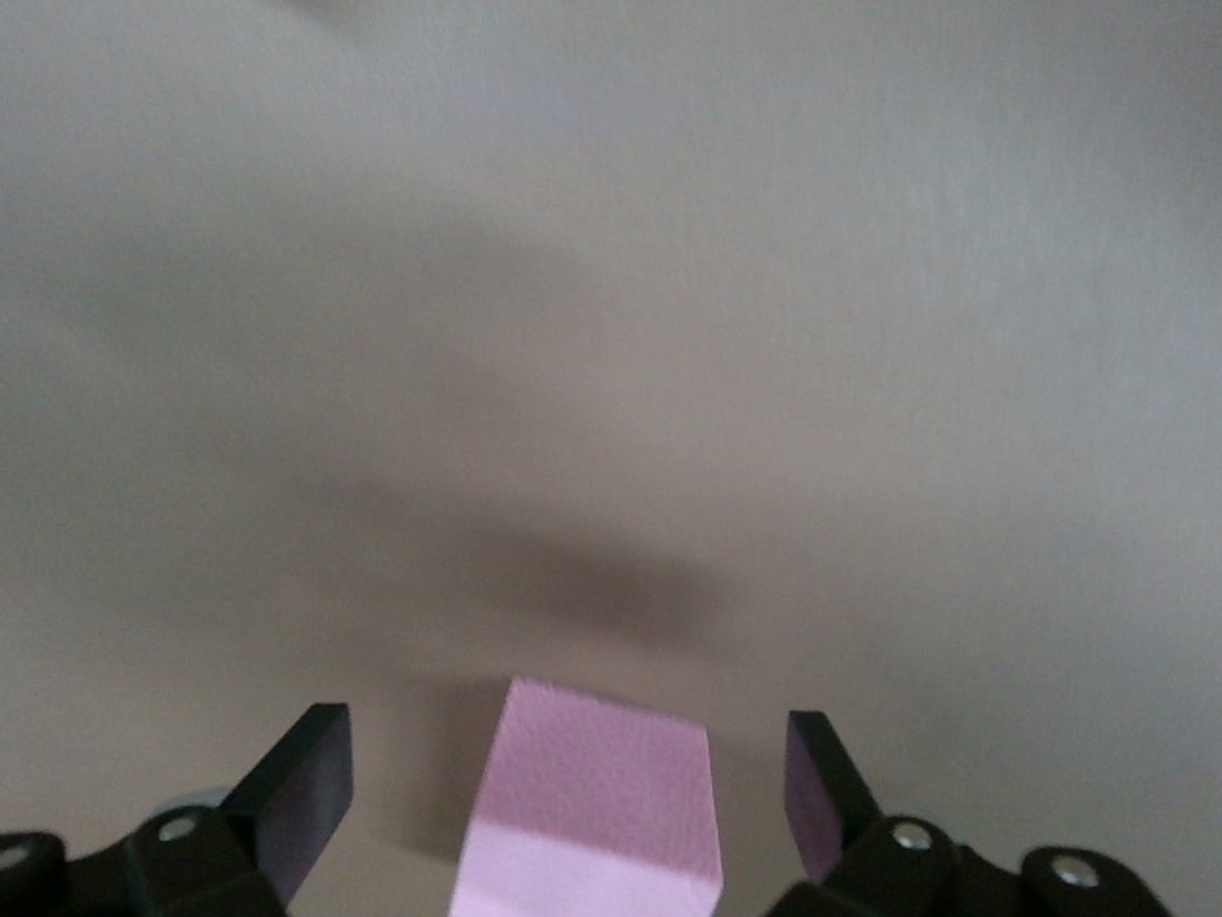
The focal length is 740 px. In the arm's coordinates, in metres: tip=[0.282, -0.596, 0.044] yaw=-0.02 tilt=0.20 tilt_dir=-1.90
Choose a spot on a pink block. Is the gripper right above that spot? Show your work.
Pink block: at (594, 799)
Spot straight below the gripper: (592, 631)
Error right in the image: about 0.003 m
Error up in the image: about -0.022 m
Image right, in the arm's axes = (cos(yaw), sin(yaw)) = (cos(-0.02), sin(-0.02)) = (1.000, -0.020)
Image up, in the arm's axes = (-sin(yaw), cos(yaw)) = (0.020, 1.000)
Move = error right * image right + error up * image up = 0.003 * (1.000, -0.020) + (-0.022) * (0.020, 1.000) = (0.003, -0.022) m
New position = tip + move = (0.282, -0.596) + (0.003, -0.022) = (0.285, -0.618) m
Distance to move = sqrt(0.003^2 + (-0.022)^2) = 0.022 m
Lined up (within 0.02 m)? 0.022 >= 0.02, so no
